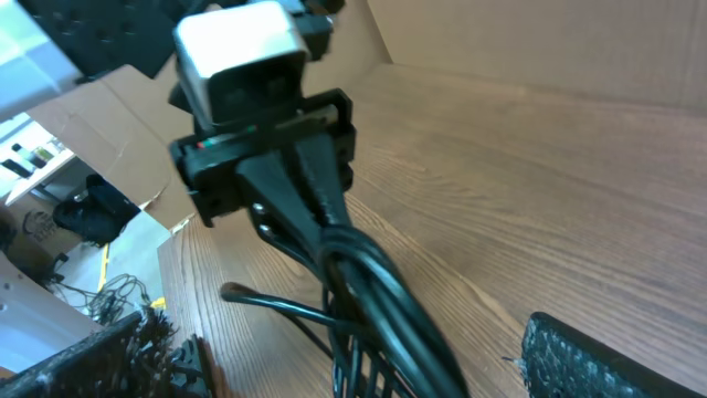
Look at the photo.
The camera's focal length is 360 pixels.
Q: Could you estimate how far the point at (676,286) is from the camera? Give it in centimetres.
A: Estimated at 35.3 centimetres.
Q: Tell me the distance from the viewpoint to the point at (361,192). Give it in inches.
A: Estimated at 27.0 inches.
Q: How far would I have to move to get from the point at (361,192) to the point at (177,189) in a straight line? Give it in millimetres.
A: Best guess: 514 millimetres.
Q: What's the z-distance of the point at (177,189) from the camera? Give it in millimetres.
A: The camera is 909 millimetres from the point at (177,189).
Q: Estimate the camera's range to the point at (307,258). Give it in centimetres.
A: The point at (307,258) sits about 18.7 centimetres away.
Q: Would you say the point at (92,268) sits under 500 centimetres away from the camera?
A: yes
